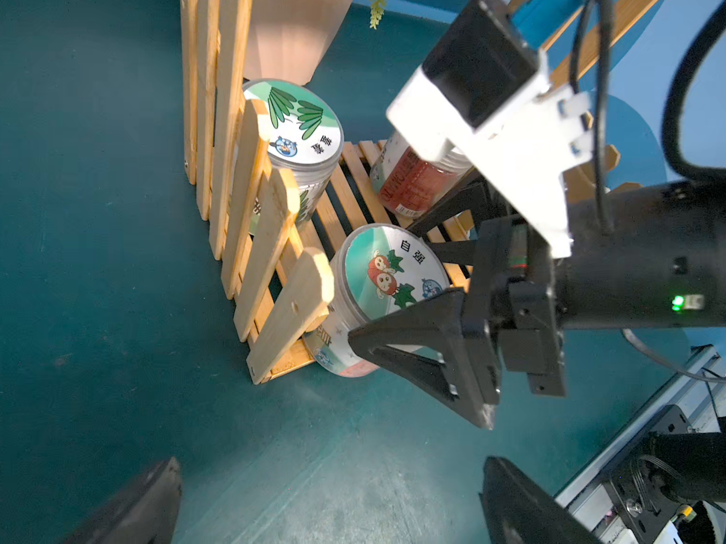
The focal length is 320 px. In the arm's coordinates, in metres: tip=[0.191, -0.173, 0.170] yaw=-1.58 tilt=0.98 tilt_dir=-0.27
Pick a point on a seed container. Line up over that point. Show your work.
Seed container: pixel (382, 270)
Where the gripper would land: (251, 460)
Error right in the image ≈ 0.052 m
Error up in the image ≈ 0.096 m
Image right, in the arm's axes = (cos(yaw), sin(yaw)) = (cos(-1.58), sin(-1.58)) = (-0.009, -1.000)
Image up, in the arm's axes = (-sin(yaw), cos(yaw)) = (1.000, -0.009)
Move = error right × image right + error up × image up = 0.052 × (-0.009, -1.000) + 0.096 × (1.000, -0.009) = (0.096, -0.053) m
Goal = tip + move = (0.191, -0.173) + (0.096, -0.053) = (0.287, -0.226) m
Distance to move = √(0.096² + (-0.053)²) = 0.110 m
Already lined up (within 0.02 m)? 0.110 ≥ 0.02, so no
